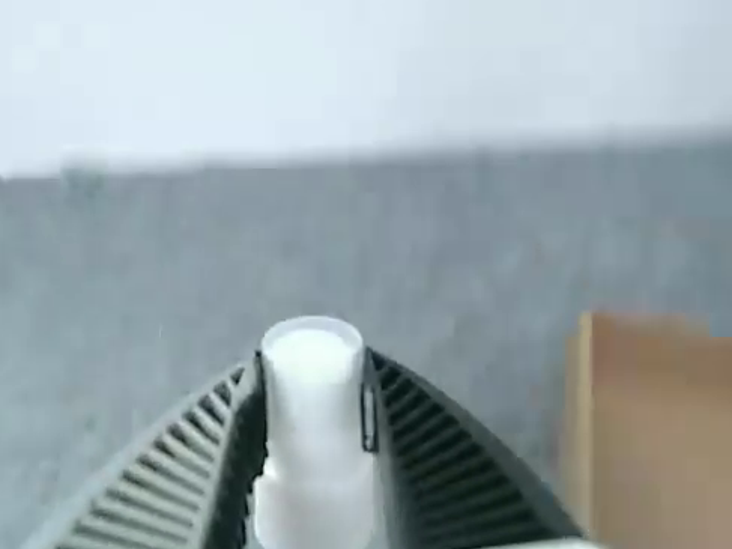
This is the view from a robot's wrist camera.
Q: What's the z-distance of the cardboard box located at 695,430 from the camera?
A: 13.1 in
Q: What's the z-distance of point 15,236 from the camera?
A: 16.6 in
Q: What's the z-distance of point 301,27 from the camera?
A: 17.0 in
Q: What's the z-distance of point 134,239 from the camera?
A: 16.2 in
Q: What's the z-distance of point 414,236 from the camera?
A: 15.9 in
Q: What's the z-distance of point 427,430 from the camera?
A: 4.1 in
